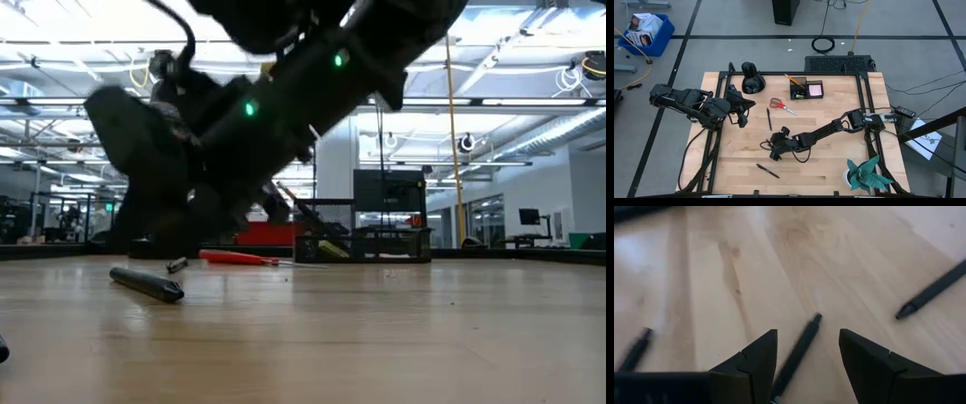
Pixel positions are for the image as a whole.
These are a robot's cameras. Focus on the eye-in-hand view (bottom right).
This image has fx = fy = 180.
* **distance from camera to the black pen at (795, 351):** 127mm
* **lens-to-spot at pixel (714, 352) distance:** 135mm
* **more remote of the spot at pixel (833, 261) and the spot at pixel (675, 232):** the spot at pixel (675, 232)
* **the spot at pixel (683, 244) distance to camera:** 216mm
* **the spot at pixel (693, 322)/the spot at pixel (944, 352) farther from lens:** the spot at pixel (693, 322)
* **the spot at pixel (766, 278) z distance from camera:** 171mm
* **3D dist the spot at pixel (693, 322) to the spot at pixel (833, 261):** 139mm
